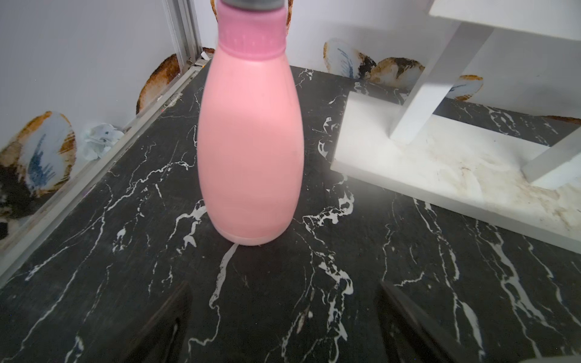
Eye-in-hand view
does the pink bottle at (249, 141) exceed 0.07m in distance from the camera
Yes
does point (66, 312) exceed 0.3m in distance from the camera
No
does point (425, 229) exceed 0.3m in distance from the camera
No
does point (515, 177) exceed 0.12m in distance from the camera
Yes
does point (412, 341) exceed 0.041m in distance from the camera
Yes
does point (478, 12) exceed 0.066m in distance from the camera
Yes
